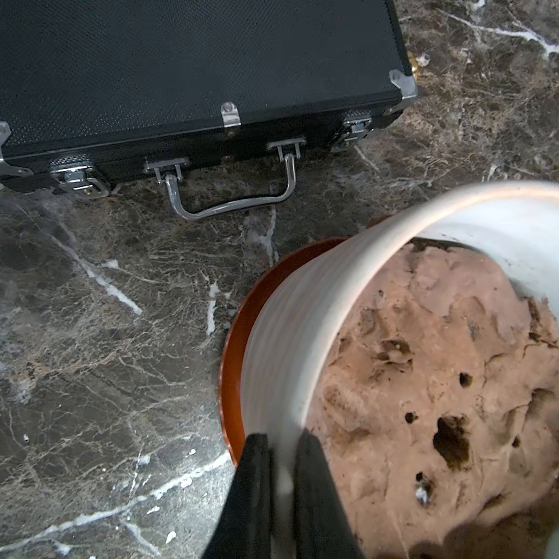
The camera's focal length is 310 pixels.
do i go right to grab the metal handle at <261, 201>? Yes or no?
no
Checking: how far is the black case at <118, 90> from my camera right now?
about 197mm
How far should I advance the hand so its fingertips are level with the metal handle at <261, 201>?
about 196mm
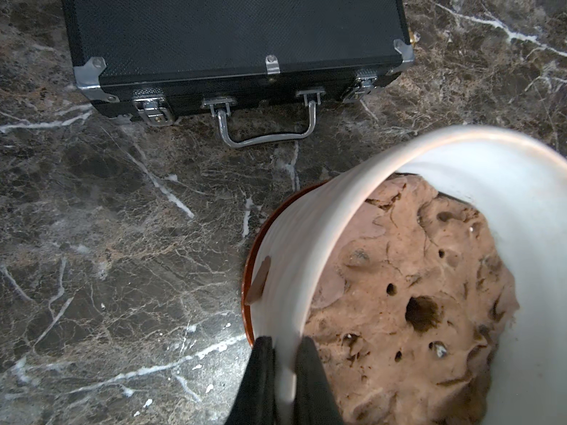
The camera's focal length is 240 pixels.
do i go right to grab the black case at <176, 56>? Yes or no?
no
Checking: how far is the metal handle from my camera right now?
about 264mm
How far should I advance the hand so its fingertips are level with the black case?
about 164mm
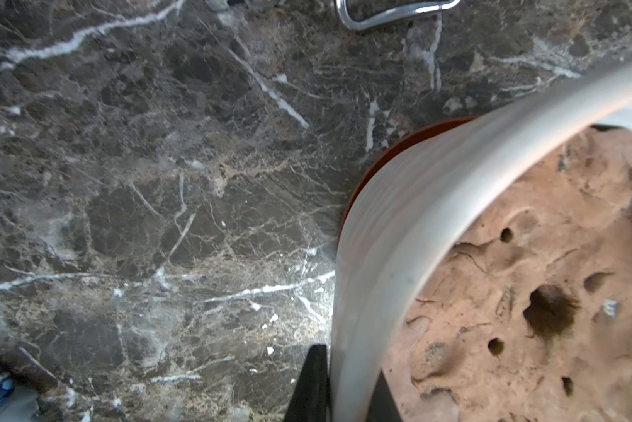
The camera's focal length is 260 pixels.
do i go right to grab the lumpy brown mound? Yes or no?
yes
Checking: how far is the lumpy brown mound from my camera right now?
about 105mm
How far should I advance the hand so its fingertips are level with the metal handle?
about 182mm
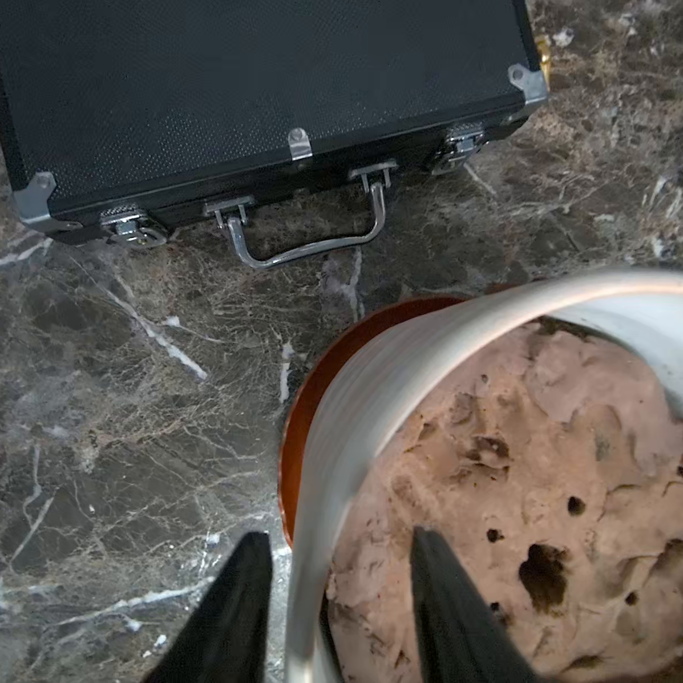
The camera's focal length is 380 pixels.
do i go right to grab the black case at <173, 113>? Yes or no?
no
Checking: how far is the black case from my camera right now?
about 206mm
